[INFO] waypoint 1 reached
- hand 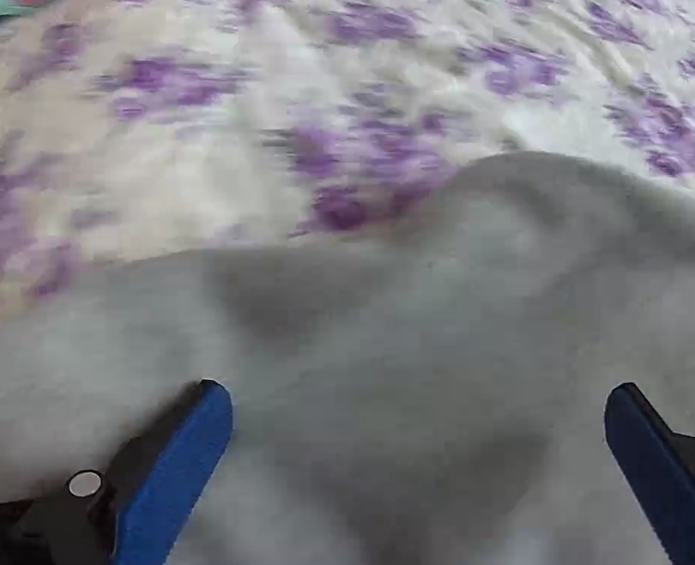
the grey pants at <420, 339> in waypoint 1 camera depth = 10.8 cm
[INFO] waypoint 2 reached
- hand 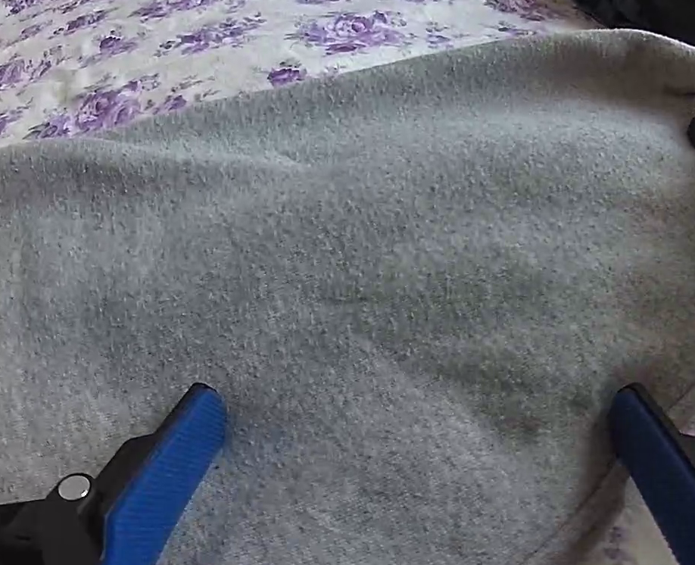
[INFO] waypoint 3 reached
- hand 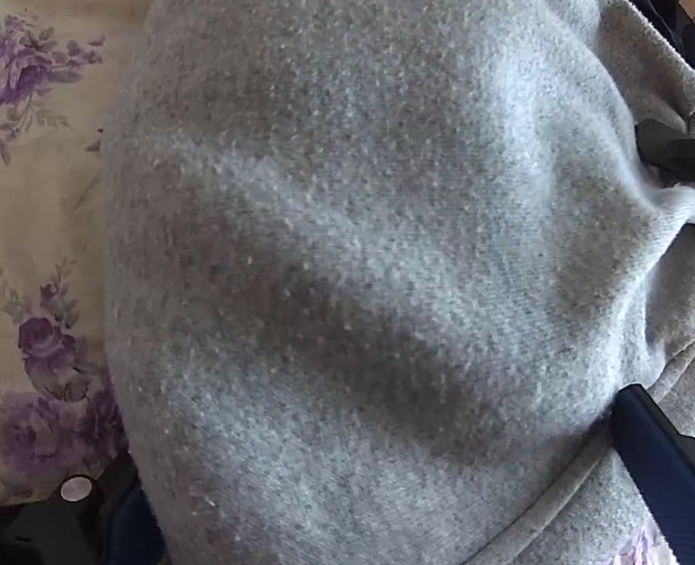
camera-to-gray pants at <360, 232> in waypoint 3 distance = 7.5 cm
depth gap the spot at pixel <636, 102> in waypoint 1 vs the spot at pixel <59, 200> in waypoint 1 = 5.7 cm
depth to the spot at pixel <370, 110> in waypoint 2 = 15.6 cm
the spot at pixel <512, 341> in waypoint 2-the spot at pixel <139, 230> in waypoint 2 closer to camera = the spot at pixel <512, 341> in waypoint 2
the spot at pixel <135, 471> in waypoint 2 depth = 7.4 cm
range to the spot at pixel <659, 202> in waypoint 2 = 12.2 cm
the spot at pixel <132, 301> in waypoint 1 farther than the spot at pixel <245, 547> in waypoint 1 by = 2.6 cm
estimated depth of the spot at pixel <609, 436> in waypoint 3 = 9.6 cm
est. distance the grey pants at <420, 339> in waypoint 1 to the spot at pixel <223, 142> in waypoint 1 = 9.9 cm
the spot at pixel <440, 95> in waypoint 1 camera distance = 18.1 cm
